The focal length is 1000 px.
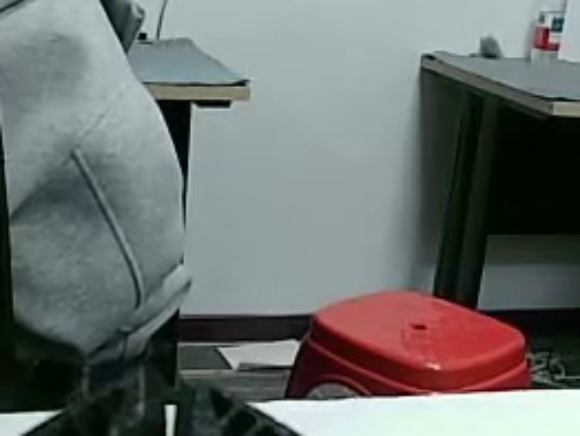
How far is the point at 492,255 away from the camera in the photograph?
157.1 centimetres

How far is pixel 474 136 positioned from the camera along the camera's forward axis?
1529 millimetres

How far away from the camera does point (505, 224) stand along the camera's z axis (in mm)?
1552

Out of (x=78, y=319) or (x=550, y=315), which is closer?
(x=78, y=319)

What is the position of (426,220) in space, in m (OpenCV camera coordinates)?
(0.218, 0.004, 1.645)

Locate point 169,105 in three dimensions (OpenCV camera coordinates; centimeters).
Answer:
(-15.7, -14.8, 130.5)

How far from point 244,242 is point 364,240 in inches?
7.67

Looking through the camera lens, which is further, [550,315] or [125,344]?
[550,315]

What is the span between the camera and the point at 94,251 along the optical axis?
0.597 meters

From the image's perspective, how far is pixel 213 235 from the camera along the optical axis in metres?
1.573

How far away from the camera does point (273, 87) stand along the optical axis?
1536 millimetres

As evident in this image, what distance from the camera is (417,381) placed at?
102.9 centimetres

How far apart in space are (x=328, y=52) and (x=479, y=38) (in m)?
0.243

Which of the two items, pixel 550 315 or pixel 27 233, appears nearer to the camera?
pixel 27 233

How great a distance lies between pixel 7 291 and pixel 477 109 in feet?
3.628

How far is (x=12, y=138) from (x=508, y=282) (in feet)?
3.745

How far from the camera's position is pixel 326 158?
158.3 cm

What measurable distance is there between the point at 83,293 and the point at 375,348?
50.9 centimetres

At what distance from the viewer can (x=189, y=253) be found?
1.571 m

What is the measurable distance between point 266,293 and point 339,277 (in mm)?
122

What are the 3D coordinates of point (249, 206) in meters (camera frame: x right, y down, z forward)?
(-0.064, -0.017, 1.574)
